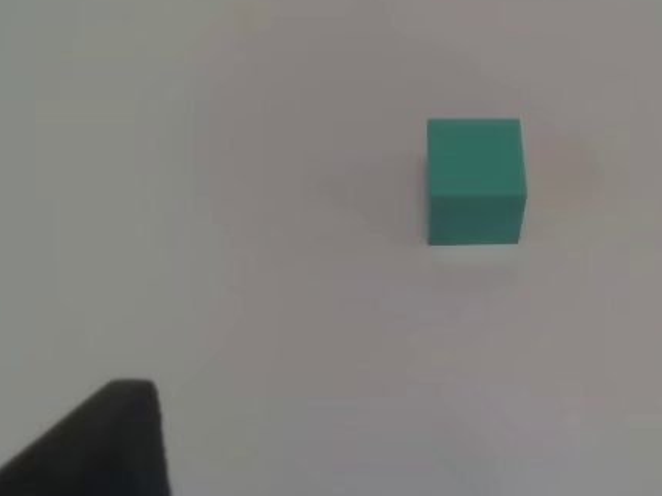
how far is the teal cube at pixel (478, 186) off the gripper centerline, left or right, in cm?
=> 1.3 right
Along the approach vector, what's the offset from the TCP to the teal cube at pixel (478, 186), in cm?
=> 22.6
